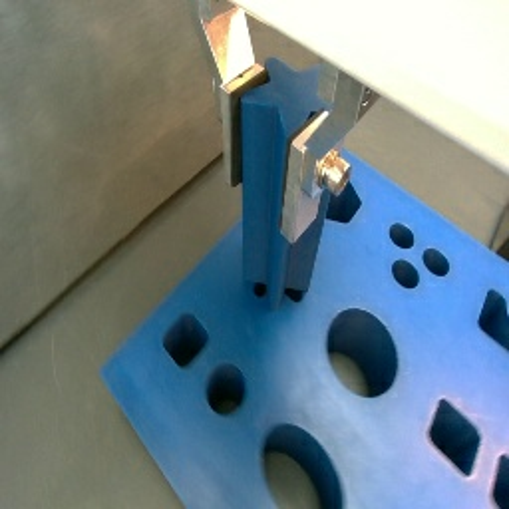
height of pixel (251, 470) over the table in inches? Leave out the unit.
1.9
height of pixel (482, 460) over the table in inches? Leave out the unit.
1.9
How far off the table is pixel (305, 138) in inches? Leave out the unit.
5.9
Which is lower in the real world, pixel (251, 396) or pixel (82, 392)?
pixel (82, 392)
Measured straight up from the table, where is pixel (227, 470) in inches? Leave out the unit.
1.9
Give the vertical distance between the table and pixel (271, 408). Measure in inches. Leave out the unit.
1.9
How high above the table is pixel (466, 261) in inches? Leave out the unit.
1.9
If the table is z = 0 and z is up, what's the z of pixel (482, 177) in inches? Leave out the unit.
0.0
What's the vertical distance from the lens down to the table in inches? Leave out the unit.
8.6
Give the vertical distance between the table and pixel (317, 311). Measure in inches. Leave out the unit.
1.9
